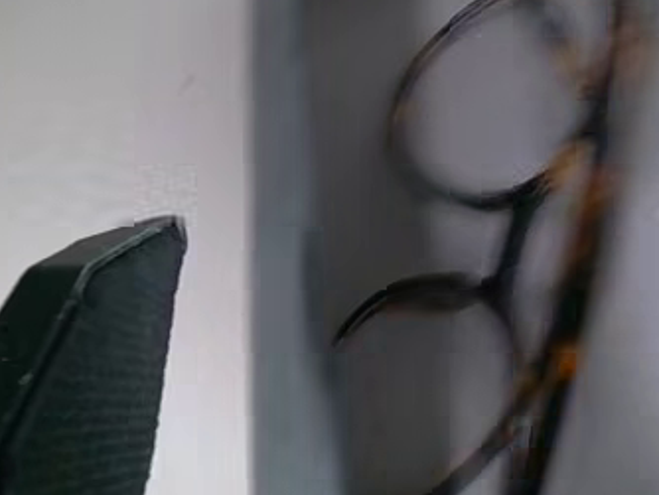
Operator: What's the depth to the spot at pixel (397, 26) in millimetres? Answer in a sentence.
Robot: It's roughly 183 mm from the lens.
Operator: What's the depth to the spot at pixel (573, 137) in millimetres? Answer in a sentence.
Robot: It's roughly 172 mm from the lens.
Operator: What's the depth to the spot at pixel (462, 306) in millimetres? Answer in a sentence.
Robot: It's roughly 167 mm from the lens.
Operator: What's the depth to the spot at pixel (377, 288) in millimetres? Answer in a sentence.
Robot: It's roughly 169 mm from the lens.
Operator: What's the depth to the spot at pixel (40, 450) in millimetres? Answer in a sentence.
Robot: It's roughly 65 mm from the lens.
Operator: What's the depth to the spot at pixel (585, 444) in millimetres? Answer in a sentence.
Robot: It's roughly 160 mm from the lens.
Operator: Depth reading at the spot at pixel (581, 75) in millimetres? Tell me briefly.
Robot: Looks like 175 mm.
